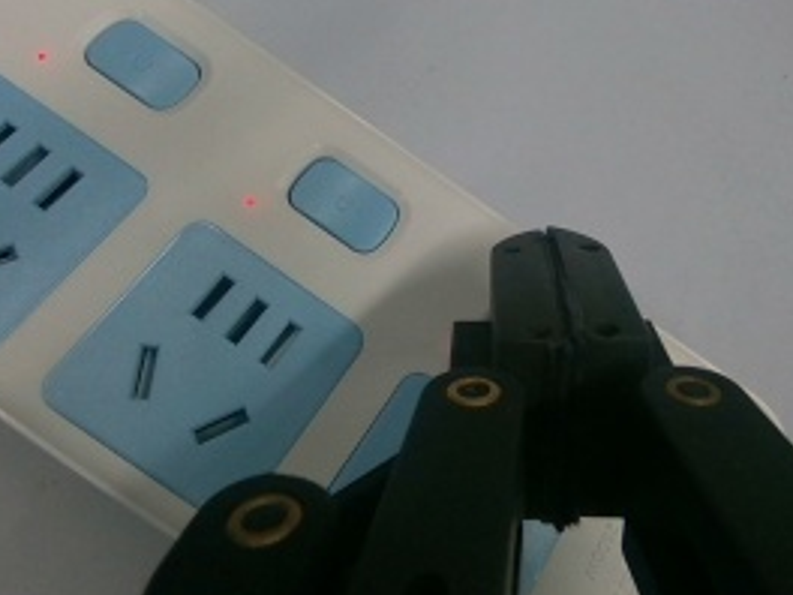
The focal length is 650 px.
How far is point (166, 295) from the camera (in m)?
0.100
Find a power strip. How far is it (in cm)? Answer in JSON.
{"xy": [163, 256], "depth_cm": 10.2}
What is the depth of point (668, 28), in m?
0.179
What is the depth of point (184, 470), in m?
0.093
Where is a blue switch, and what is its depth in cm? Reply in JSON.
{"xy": [139, 61], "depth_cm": 11.1}
